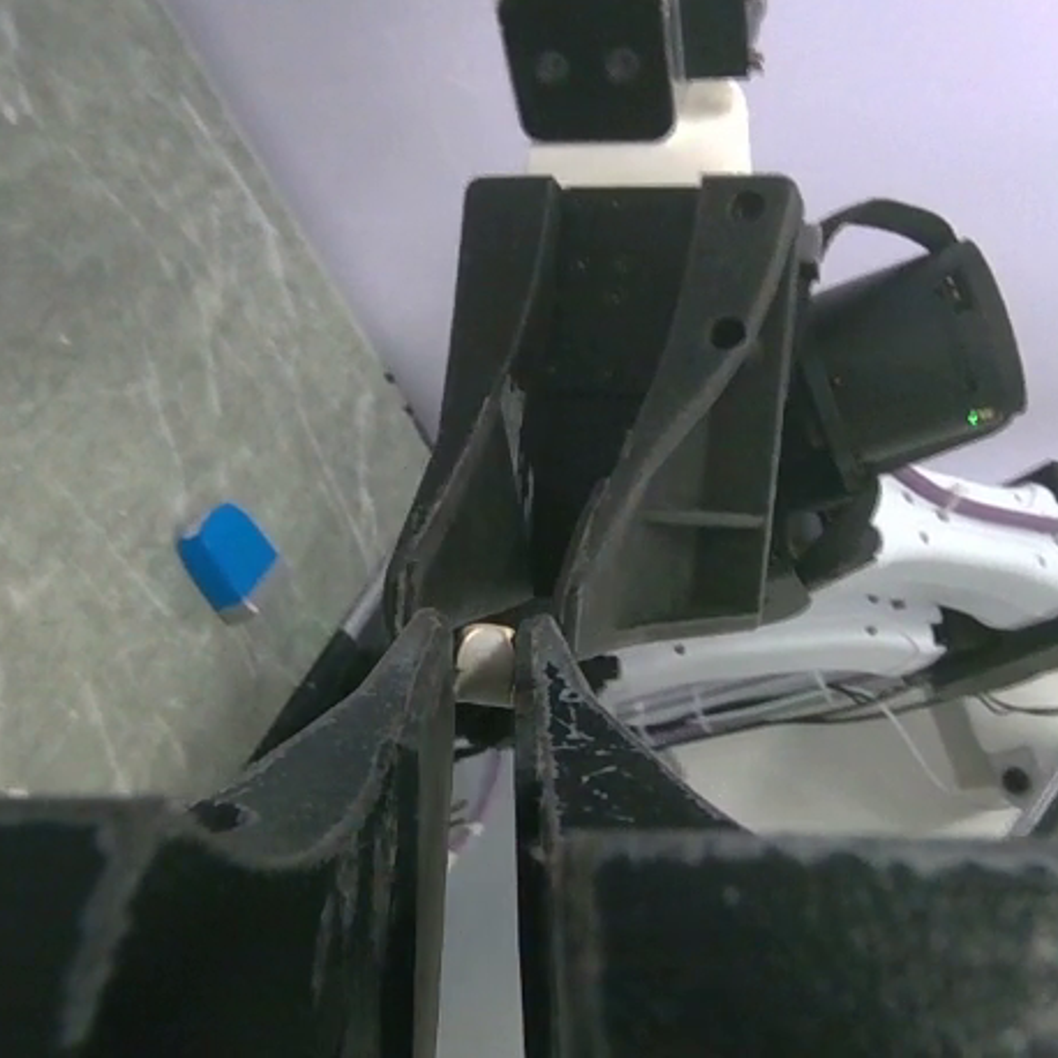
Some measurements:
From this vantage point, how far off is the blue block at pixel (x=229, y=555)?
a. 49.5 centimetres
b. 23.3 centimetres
a
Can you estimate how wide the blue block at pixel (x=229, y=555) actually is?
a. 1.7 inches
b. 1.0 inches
a
